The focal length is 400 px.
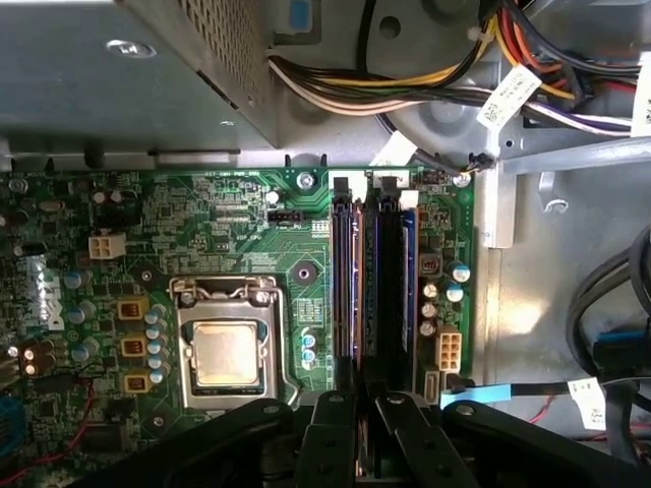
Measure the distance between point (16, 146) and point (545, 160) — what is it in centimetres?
21.3

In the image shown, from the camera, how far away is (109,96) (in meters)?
0.082

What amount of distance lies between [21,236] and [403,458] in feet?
0.642

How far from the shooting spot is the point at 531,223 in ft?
0.671

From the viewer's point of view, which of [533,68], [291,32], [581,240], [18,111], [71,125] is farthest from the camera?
[581,240]

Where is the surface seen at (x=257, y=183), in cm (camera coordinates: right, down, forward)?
(-3.1, -3.0, 18.5)

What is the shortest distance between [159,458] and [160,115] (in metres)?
0.081

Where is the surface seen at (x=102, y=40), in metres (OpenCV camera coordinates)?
(-0.030, -0.028, 0.053)

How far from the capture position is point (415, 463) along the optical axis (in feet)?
0.259

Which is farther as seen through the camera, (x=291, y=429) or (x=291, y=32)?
(x=291, y=32)

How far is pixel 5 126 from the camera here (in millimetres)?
120

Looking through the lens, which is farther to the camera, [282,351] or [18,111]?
[282,351]

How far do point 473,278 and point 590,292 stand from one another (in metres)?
0.060

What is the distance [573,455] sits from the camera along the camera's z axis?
8.2 cm

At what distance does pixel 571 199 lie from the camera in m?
0.203

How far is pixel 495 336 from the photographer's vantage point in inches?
8.37

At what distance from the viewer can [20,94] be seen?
0.081 metres
